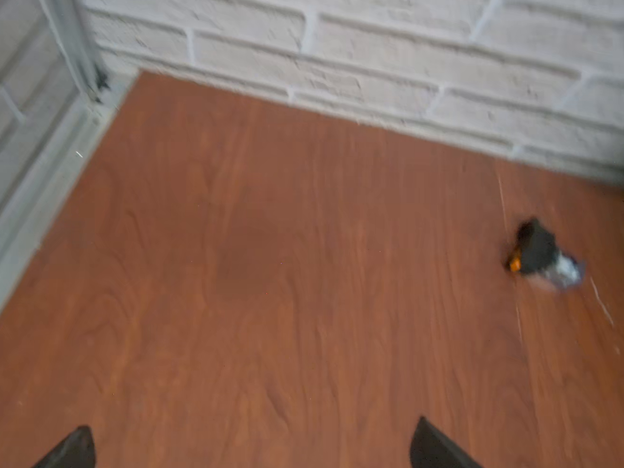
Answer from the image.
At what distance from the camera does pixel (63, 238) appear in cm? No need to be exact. 30 cm
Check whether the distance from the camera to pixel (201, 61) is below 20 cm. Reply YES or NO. NO
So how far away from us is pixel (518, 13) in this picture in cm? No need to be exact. 38 cm
